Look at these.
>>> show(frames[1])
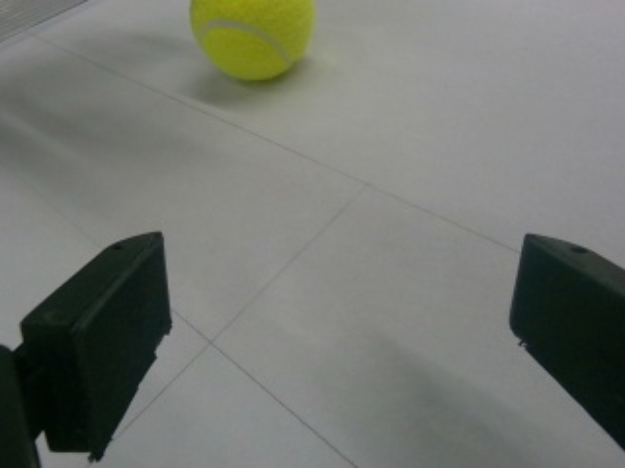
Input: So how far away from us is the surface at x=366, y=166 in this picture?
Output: Depth: 19.2 centimetres.
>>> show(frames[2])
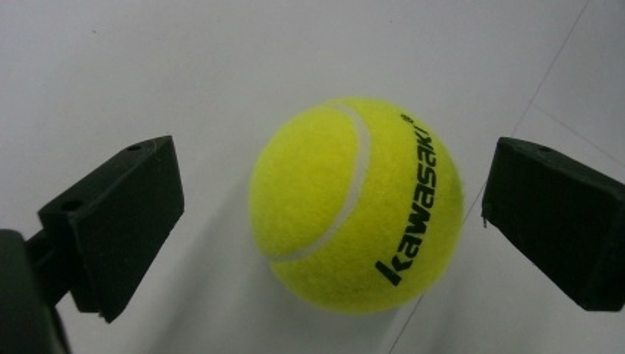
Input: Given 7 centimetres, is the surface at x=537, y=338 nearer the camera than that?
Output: No.
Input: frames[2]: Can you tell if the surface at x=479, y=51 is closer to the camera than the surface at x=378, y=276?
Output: No.
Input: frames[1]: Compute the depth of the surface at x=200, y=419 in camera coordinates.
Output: Its depth is about 12.7 centimetres.
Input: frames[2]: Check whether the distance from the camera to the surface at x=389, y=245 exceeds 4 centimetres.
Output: Yes.
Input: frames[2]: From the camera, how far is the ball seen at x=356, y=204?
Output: Approximately 7.2 centimetres.
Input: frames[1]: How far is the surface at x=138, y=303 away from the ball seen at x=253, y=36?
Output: It's about 17.2 centimetres.
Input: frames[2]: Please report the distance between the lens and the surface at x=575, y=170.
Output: The camera is 6.8 centimetres from the surface at x=575, y=170.
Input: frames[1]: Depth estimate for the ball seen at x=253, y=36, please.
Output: Its depth is about 20.9 centimetres.
